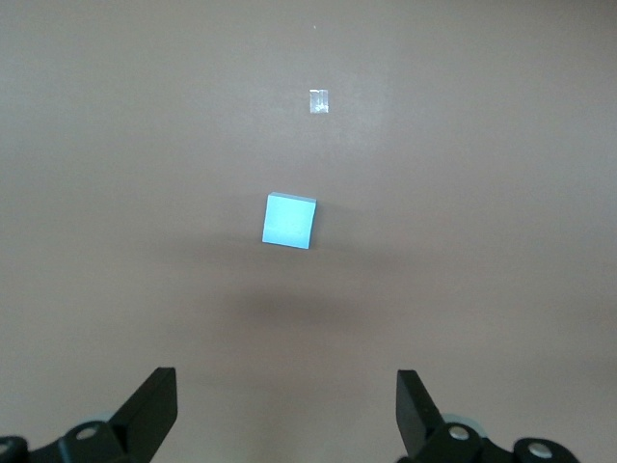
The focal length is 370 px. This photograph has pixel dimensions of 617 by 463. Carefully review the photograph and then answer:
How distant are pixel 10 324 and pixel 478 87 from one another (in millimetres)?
757

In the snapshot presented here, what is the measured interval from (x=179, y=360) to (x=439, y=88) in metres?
0.542

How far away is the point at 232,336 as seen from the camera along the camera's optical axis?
1.842 feet

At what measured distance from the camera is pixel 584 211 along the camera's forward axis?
530 mm

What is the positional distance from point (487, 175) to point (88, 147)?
21.87 inches

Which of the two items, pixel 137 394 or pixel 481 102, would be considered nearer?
pixel 137 394

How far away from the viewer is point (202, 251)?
1.766 feet

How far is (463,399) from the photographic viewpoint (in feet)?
1.908

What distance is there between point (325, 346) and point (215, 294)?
0.598 ft

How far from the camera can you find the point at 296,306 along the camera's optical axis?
554mm

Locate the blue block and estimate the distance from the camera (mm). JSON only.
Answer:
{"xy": [288, 222], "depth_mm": 471}

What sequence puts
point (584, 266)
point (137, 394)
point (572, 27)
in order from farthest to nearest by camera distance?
point (584, 266) → point (572, 27) → point (137, 394)

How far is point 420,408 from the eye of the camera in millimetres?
119

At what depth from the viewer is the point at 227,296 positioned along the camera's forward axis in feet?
1.807

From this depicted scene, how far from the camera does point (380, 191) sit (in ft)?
1.719

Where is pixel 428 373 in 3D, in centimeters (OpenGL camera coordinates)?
(18.0, -21.3, -57.3)

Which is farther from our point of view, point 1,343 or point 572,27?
point 1,343

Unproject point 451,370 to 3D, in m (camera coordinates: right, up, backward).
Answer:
(0.216, -0.208, -0.573)
